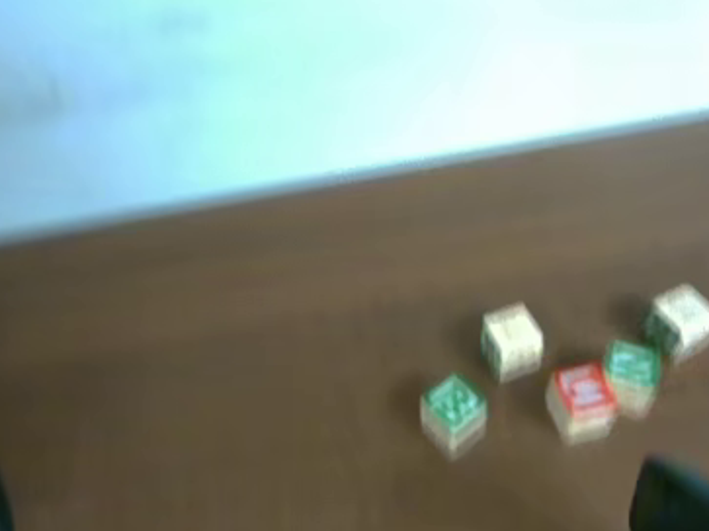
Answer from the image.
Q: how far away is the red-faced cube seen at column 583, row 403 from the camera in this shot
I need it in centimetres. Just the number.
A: 38.2
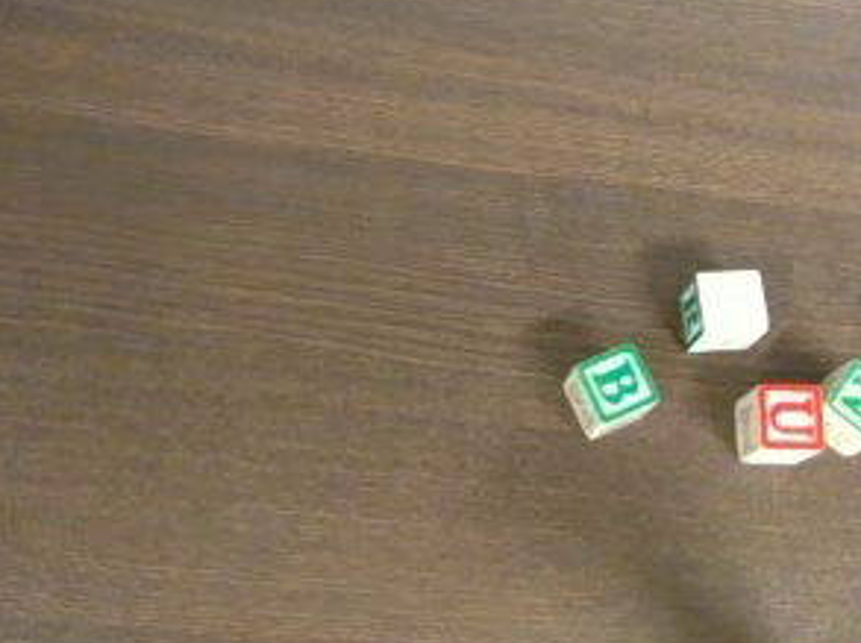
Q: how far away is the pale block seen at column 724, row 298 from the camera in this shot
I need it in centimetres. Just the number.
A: 43.8
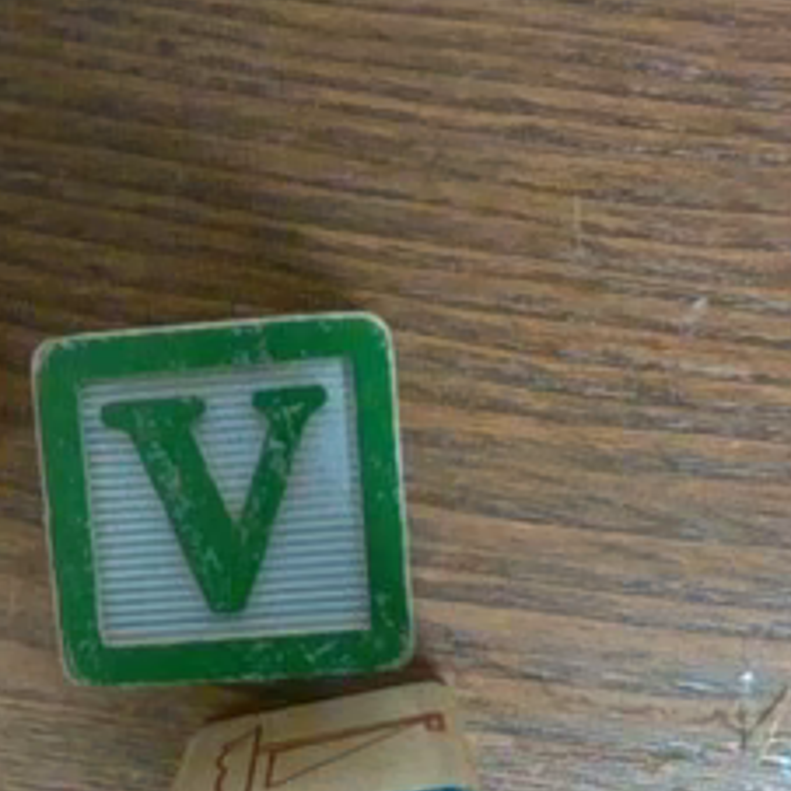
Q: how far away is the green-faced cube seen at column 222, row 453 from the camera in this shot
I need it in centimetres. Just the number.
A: 9.3
